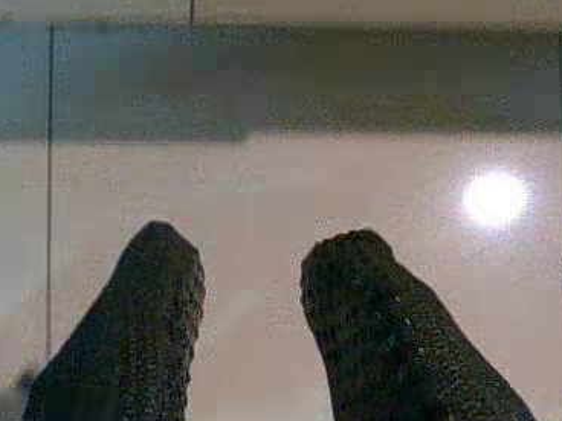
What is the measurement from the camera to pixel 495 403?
0.066m

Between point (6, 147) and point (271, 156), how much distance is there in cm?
28.0

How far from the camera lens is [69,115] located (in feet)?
2.075

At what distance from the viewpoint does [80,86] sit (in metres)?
0.634

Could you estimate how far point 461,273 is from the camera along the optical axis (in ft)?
2.240

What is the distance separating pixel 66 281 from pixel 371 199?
33.5 cm

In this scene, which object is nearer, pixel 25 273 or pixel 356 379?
pixel 356 379

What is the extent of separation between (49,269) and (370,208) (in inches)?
13.60

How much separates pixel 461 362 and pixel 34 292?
61.9cm

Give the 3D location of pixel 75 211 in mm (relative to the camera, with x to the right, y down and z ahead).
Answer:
(-217, 1, 629)

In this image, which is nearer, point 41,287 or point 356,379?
point 356,379

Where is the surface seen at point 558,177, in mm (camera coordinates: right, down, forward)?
(297, -35, 701)

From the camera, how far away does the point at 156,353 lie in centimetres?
7.1

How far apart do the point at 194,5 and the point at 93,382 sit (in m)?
0.503

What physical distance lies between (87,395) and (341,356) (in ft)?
0.125

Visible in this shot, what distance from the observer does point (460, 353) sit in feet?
0.234

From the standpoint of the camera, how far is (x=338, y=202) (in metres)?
0.667

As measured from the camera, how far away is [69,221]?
0.628 m

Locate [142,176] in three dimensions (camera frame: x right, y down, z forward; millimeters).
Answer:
(-147, -36, 639)

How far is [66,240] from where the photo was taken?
62.6 cm
